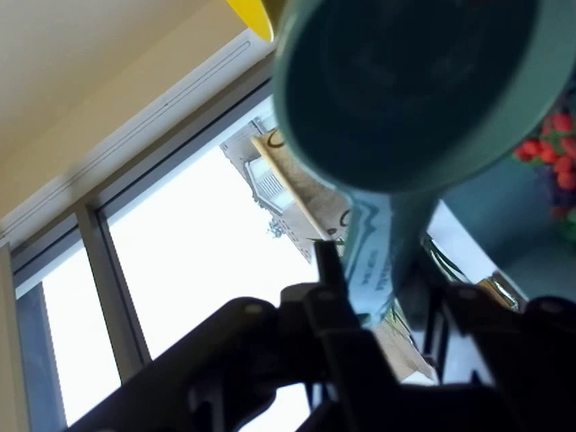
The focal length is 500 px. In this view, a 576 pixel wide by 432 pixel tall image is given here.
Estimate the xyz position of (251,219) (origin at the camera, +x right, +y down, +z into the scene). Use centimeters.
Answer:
(-14.0, 1.2, 188.4)

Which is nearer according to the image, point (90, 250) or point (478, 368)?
point (478, 368)

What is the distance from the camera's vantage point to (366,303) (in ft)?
0.522

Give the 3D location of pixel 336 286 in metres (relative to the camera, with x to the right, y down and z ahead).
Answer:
(0.013, 0.019, 0.134)

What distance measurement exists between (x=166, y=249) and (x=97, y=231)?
0.274 meters

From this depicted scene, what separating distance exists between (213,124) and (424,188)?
5.425 ft

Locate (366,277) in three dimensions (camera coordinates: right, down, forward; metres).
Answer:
(0.024, 0.019, 0.150)

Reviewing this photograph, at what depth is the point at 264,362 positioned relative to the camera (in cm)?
11.8

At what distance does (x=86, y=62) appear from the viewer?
1621mm

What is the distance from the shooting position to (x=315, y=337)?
0.357 feet

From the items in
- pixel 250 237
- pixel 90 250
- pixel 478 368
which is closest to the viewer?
pixel 478 368

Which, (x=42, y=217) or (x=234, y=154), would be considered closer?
(x=42, y=217)

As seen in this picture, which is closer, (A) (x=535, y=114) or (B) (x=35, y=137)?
(A) (x=535, y=114)

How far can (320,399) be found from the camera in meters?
0.108

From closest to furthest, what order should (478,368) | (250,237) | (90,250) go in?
(478,368), (90,250), (250,237)

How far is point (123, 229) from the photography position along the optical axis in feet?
5.943

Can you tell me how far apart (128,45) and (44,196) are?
0.575 metres

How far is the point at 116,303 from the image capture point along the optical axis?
1422 mm

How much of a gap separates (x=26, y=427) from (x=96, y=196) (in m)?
0.748

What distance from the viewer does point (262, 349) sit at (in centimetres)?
11.5

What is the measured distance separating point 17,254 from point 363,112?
175.5 cm

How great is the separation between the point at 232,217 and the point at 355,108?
1758 millimetres

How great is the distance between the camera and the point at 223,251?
180.3cm
